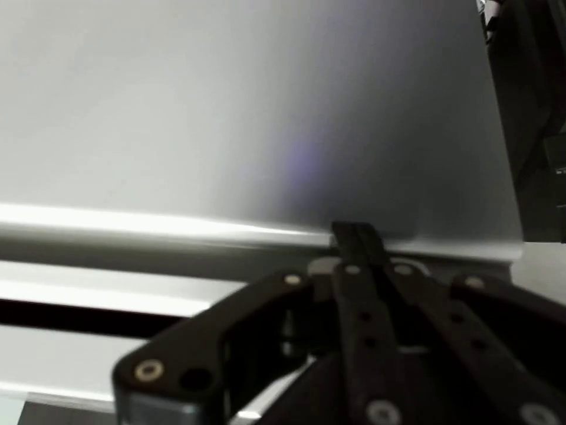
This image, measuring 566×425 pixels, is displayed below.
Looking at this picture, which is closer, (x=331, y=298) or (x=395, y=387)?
(x=395, y=387)

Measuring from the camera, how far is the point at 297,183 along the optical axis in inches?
7.25

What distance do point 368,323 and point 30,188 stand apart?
0.528ft

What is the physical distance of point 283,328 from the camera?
119mm

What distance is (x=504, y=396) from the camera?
0.08 metres

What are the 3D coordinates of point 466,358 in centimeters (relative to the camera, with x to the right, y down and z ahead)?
(3.7, 2.9, 8.8)

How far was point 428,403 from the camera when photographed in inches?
2.68

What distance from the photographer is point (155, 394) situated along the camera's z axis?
75 millimetres

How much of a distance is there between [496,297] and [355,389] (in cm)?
5.9

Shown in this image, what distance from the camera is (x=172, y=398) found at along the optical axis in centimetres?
7.8

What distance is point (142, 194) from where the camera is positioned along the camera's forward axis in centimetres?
18.2

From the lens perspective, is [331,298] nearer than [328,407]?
No

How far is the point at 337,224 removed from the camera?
0.17 metres

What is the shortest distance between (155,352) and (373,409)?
44 millimetres

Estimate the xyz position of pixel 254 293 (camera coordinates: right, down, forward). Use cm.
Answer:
(-0.8, 2.1, 11.3)

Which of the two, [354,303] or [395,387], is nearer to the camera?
[395,387]
